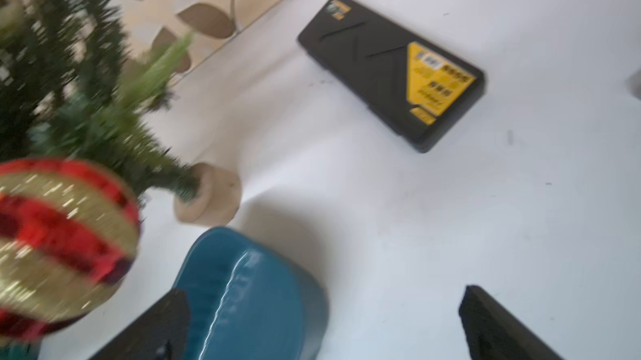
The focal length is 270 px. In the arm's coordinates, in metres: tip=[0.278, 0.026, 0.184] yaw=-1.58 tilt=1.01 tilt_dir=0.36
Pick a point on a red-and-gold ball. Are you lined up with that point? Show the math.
Red-and-gold ball: pixel (7, 219)
Where the gripper would land if it went straight down: (421, 298)
Gap right in the picture ≈ -0.104 m
Gap up in the picture ≈ 0.026 m
Picture right, in the arm's axes = (cos(yaw), sin(yaw)) = (cos(-1.58), sin(-1.58)) = (-0.009, -1.000)
Picture up, in the arm's axes = (-sin(yaw), cos(yaw)) = (1.000, -0.009)
Move = gap right × picture right + gap up × picture up = -0.104 × (-0.009, -1.000) + 0.026 × (1.000, -0.009) = (0.027, 0.104) m
Target = tip + move = (0.278, 0.026) + (0.027, 0.104) = (0.305, 0.130) m
Length of the move = √(0.027² + 0.104²) = 0.107 m
Lined up (within 0.02 m)? 0.107 ≥ 0.02, so no
